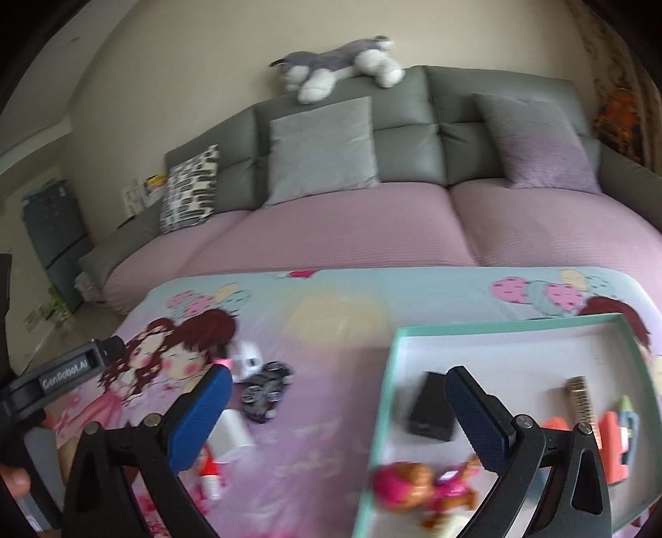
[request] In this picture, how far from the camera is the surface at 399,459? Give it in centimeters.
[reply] Approximately 16.9 centimeters.
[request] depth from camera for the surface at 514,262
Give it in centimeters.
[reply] Its depth is about 36.3 centimeters.
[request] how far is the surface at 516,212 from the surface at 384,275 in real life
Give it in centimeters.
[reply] Approximately 37.9 centimeters.
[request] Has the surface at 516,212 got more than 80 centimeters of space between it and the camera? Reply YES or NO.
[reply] NO
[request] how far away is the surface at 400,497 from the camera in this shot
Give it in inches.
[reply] It's 4.7 inches away.
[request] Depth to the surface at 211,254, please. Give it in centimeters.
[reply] The camera is 65.5 centimeters from the surface at 211,254.
